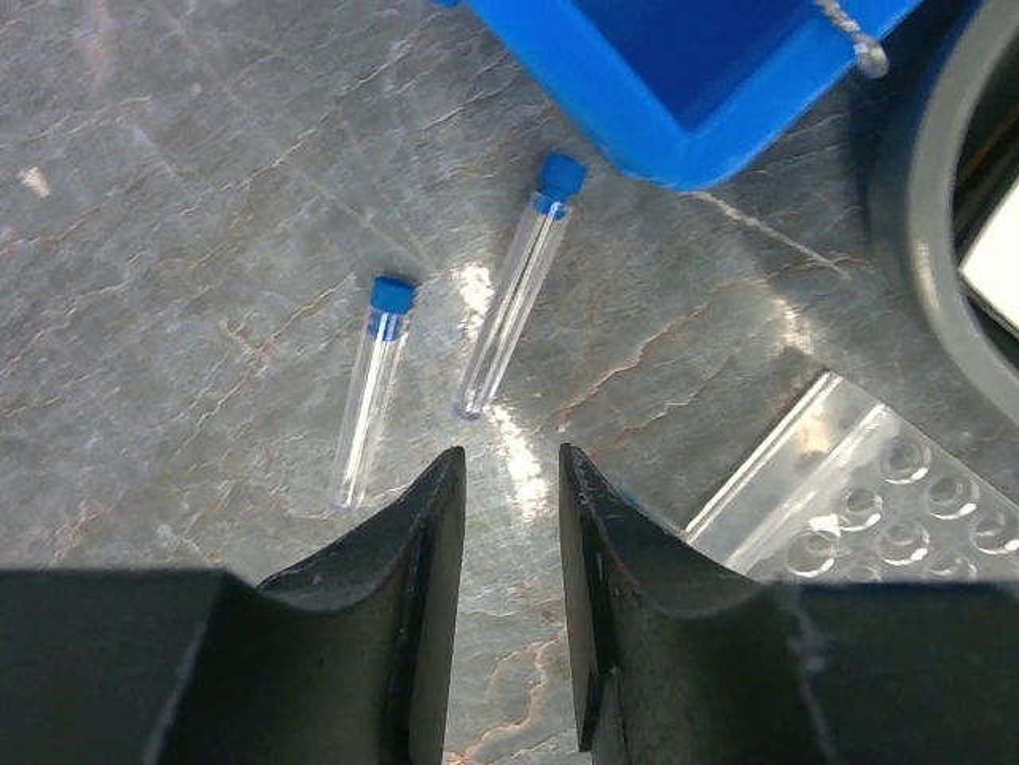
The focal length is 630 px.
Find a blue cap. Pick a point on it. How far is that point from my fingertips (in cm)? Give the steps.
Where the fingertips would meet: at (511, 463), depth ~ 14.9 cm
Blue cap: at (564, 174), depth ~ 18.1 cm
Forward = object depth - fingertip depth = 18.1 - 14.9 = 3.2 cm
Right of the fingertips ~ 1.5 cm
Down from the fingertips ~ -8.0 cm
Straight-line distance = sqrt(forward**2 + right**2 + down**2) = sqrt(3.2**2 + 1.5**2 + (-8.0)**2) = 8.7 cm
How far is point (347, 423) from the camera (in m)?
0.22
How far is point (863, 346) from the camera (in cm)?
19.9
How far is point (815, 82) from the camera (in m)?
0.10
